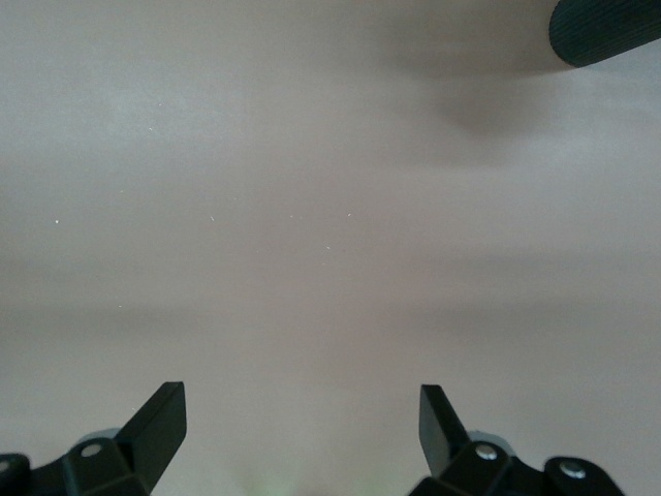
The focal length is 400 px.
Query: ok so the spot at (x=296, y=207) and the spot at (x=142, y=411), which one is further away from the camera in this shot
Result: I'd go with the spot at (x=296, y=207).
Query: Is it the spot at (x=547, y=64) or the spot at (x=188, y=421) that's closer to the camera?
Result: Closer: the spot at (x=547, y=64)
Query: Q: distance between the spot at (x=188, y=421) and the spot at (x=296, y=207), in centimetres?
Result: Somewhere around 38.0 centimeters.
